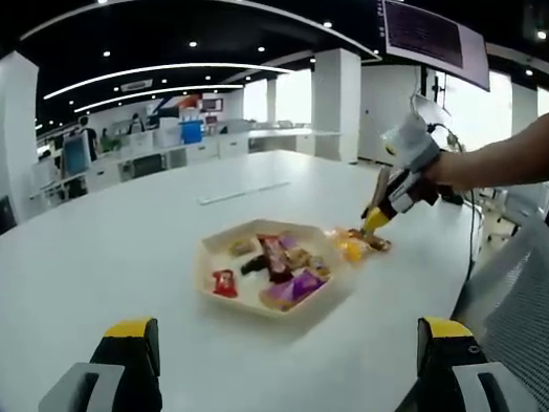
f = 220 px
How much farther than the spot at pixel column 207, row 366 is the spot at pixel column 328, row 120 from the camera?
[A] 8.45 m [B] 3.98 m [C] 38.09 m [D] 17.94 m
B
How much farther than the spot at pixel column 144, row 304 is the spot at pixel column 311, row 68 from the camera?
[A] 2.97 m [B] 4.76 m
B
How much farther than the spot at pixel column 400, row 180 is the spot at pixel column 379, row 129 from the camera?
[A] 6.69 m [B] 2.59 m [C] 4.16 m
C
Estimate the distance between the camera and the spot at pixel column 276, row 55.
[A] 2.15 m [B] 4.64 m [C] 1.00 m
B
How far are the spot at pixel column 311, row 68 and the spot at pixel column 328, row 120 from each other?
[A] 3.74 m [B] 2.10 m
B
